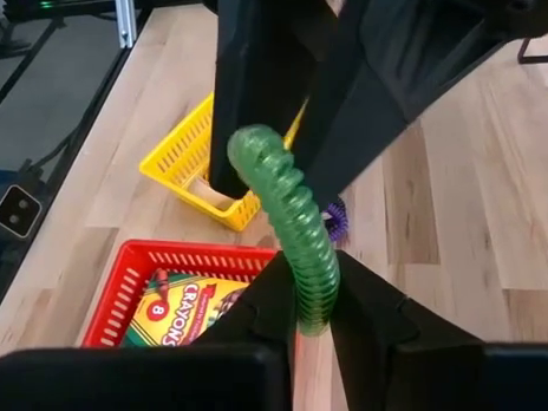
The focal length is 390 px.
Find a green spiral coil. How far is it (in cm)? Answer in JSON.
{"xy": [260, 156], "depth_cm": 8.0}
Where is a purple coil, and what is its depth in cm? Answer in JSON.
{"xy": [336, 223], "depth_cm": 34.8}
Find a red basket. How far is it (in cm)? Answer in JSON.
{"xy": [230, 262], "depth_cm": 30.8}
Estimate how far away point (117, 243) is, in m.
0.38
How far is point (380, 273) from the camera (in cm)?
32.8
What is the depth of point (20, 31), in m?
2.35
